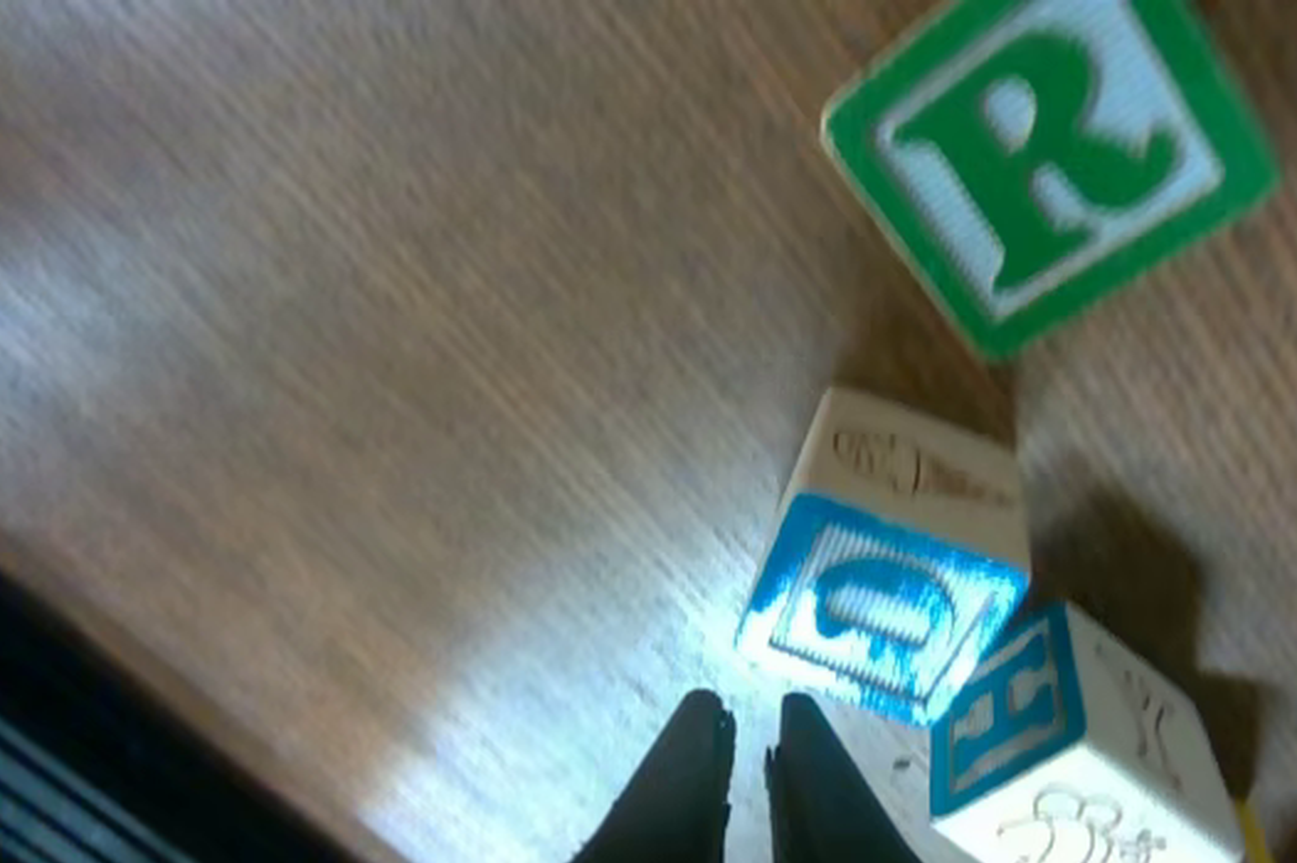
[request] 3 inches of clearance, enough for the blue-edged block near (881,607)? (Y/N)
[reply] Y
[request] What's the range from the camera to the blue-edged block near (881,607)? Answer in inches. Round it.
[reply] Around 4 inches
